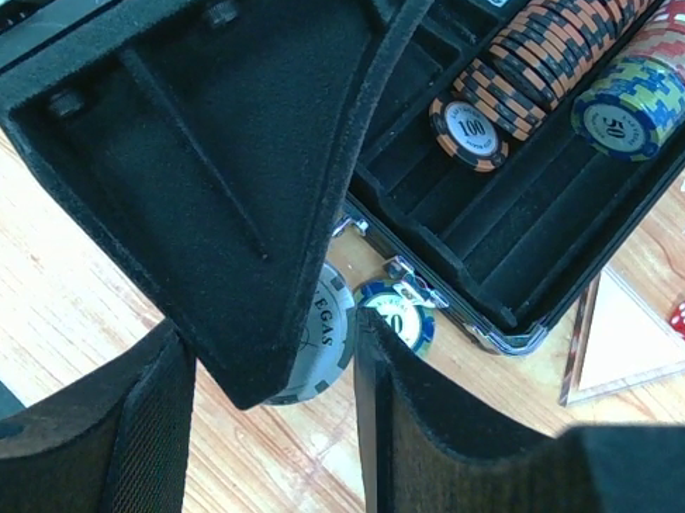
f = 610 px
### Quick one: depth of the spot at <433, 228>?
approximately 10.2 inches

### Distance of the spot at <231, 56> from the lens?
approximately 4.0 inches

### In this picture, how far from the camera is the spot at <141, 165>?
approximately 4.2 inches

### Need depth of the spot at <94, 141> from the camera.
approximately 4.1 inches

